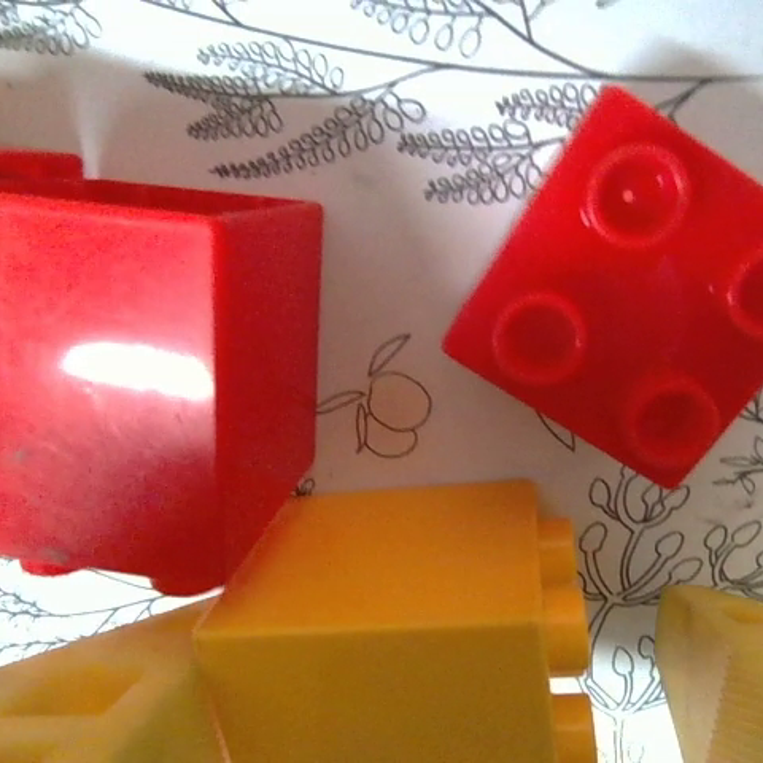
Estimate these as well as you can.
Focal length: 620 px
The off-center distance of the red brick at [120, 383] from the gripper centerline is 3.4 cm left.
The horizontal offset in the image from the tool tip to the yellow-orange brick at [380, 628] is 0.9 cm left.
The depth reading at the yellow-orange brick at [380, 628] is 6.6 cm.
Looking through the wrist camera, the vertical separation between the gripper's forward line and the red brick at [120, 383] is 4.6 cm up.
